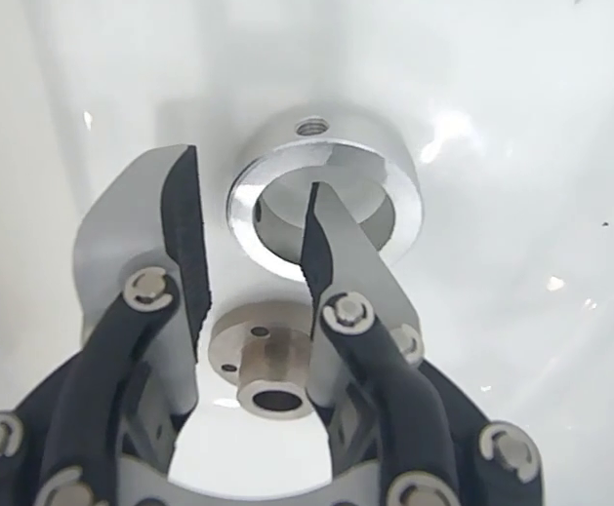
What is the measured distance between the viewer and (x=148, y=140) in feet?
0.408

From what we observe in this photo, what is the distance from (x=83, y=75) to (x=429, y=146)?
0.093 m

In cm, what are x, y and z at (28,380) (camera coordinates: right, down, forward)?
(-13.8, 6.5, 22.3)

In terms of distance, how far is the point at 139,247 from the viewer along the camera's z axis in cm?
8.6

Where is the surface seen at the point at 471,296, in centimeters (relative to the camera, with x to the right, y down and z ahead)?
(5.6, 1.5, 16.9)

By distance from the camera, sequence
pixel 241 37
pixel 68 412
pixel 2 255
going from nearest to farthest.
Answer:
pixel 68 412, pixel 241 37, pixel 2 255

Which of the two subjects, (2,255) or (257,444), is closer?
(2,255)

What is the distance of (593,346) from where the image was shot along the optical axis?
19.0 centimetres

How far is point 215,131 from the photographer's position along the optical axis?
0.122 metres

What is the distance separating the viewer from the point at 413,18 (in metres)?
0.101

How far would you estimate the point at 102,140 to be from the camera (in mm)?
124

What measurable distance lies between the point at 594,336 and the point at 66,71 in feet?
0.650

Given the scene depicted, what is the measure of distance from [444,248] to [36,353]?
18.1 cm

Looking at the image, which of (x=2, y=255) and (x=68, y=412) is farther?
(x=2, y=255)

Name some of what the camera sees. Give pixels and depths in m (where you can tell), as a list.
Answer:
- small flanged hub (263, 360): 0.168 m
- silver collar ring (340, 154)

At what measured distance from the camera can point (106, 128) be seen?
0.398 feet

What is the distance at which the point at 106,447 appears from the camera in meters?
0.064
